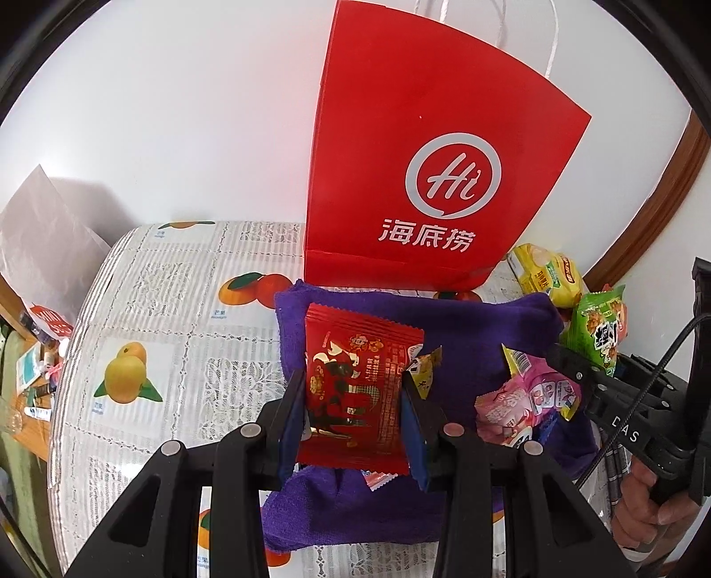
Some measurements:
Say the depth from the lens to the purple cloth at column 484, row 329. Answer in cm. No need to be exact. 29
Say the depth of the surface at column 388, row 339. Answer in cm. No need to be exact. 11
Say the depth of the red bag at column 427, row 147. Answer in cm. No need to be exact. 17
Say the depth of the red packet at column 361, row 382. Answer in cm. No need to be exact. 10
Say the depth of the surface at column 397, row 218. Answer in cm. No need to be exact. 22
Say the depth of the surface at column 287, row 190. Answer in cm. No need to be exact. 31
